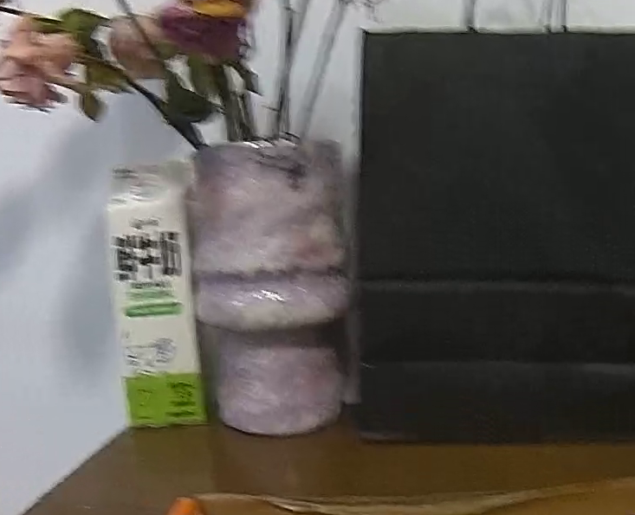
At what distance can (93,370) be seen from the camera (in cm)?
69.6

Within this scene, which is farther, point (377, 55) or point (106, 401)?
point (106, 401)

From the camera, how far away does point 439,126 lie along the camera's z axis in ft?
1.577

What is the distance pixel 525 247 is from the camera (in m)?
0.470

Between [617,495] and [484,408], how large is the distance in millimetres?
233

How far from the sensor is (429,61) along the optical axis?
48.0 cm

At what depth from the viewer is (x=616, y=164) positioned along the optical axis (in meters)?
0.445

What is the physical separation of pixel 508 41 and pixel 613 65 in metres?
0.081

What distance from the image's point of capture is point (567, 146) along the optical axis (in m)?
0.455

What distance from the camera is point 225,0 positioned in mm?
410

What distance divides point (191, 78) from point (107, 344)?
0.318m

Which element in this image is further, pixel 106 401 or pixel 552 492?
pixel 106 401

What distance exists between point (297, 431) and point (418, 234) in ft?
0.631

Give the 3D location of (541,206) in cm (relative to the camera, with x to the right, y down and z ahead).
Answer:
(16.5, -4.1, 46.5)

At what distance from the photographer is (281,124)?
49.9 cm

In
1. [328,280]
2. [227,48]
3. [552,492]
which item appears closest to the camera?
[552,492]

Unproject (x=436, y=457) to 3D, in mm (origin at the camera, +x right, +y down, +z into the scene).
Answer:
(89, 151, 469)

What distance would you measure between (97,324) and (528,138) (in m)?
0.484

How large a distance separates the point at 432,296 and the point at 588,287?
120mm

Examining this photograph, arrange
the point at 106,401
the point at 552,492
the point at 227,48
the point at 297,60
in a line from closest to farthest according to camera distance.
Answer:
1. the point at 552,492
2. the point at 227,48
3. the point at 297,60
4. the point at 106,401

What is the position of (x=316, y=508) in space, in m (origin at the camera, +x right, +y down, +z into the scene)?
(-0.002, 0.108, 0.267)

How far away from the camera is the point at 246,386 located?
0.536 metres

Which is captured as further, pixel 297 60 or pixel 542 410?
pixel 297 60
